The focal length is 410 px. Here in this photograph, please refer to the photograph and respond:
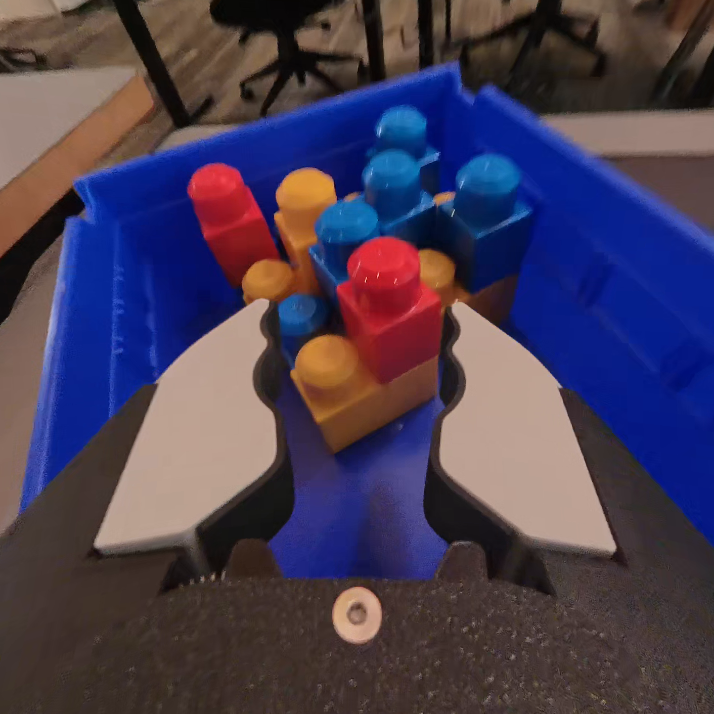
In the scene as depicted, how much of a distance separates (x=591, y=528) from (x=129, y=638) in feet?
0.211

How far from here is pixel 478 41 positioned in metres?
1.818

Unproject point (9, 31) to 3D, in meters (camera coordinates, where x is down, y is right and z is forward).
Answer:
(-2.957, -3.118, 3.546)

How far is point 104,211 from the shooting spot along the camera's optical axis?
8.28 inches

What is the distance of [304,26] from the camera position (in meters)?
1.667

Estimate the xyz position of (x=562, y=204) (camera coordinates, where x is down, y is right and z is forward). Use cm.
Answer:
(-6.7, 8.9, 16.9)

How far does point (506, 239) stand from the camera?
17.9cm

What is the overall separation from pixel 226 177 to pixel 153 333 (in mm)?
85

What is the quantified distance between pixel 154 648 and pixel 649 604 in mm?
62

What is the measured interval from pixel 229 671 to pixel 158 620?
1.1 cm

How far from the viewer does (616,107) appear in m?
1.562

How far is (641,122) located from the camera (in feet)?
1.092

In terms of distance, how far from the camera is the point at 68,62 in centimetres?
285.0

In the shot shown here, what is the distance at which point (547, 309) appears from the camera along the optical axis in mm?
198

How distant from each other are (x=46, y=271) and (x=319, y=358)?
1.023 ft

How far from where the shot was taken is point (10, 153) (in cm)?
32.4

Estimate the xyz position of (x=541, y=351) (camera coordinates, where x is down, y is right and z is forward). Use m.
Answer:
(-0.004, 0.099, 0.215)
